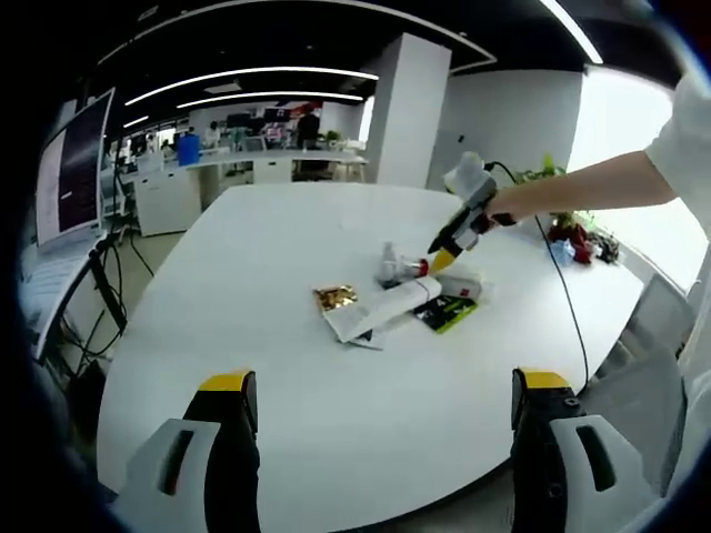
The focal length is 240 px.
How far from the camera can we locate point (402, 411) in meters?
0.217

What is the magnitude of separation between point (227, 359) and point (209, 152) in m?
5.040

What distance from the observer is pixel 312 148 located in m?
3.205

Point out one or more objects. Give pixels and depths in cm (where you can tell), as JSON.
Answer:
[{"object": "green-black sachet", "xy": [444, 314], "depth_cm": 35.9}, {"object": "crumpled gold packet", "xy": [336, 297], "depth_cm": 36.0}, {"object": "clear bottle", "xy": [391, 267]}, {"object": "white round table", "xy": [278, 366], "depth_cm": 23.8}, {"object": "black cable", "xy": [569, 301]}, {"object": "long white tube", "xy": [383, 309], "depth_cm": 32.2}]

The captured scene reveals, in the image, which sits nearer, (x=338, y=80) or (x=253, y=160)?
(x=253, y=160)

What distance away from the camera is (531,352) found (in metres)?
0.305

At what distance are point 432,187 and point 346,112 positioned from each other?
3507mm

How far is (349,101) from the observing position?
4795 mm

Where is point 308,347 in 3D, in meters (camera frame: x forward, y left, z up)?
(0.273, 0.088, -0.092)

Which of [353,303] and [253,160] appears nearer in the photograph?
[353,303]

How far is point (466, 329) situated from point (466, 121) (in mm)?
3419

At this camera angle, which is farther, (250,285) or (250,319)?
(250,285)

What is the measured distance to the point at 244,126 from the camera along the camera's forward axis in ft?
12.580

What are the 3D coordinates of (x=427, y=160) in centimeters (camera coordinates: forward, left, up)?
(277.1, -62.2, 146.8)

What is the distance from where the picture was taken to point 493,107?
2197 mm

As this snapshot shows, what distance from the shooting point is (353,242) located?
0.534m

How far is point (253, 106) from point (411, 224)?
223.67 inches

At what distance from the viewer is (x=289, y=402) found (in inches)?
8.01
